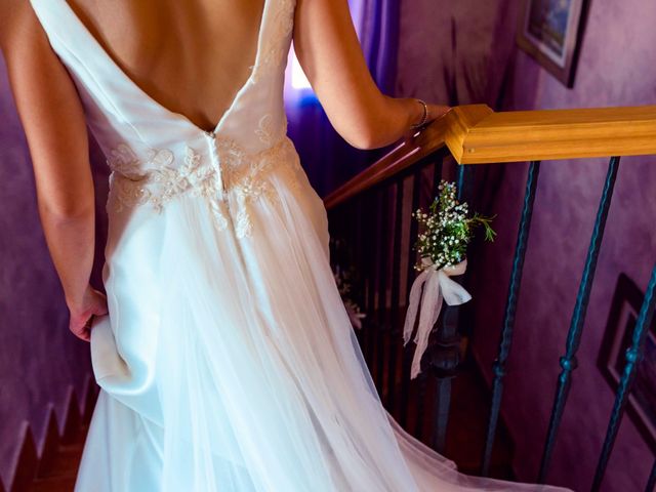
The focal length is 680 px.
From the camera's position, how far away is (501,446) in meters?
3.97

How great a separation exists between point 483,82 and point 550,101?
2.32ft

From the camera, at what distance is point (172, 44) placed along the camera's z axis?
4.09 feet

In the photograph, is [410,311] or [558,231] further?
[558,231]

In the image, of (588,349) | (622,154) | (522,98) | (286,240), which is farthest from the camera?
(522,98)

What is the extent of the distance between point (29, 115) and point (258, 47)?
437mm

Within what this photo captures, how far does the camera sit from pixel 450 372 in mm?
1618

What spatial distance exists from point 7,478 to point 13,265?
0.72 m

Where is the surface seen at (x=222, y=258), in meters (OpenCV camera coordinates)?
(-0.22, 0.03, 1.41)

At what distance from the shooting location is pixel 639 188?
2.51 m

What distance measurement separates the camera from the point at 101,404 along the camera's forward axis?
162 cm

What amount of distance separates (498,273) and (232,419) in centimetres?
297

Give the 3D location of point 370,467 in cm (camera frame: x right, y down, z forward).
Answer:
(9, 48, 146)

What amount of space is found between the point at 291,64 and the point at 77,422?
1.96 metres

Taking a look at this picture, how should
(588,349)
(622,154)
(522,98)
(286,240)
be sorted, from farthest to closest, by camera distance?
(522,98) → (588,349) → (286,240) → (622,154)

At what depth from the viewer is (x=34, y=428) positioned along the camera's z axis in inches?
99.6

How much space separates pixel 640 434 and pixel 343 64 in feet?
6.92

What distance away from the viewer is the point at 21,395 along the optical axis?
2.43 meters

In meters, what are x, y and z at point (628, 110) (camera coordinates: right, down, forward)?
(0.55, -0.25, 1.23)

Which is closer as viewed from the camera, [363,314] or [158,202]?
[158,202]

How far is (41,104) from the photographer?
1.22 m

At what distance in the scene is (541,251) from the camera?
3375mm

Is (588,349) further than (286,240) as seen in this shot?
Yes
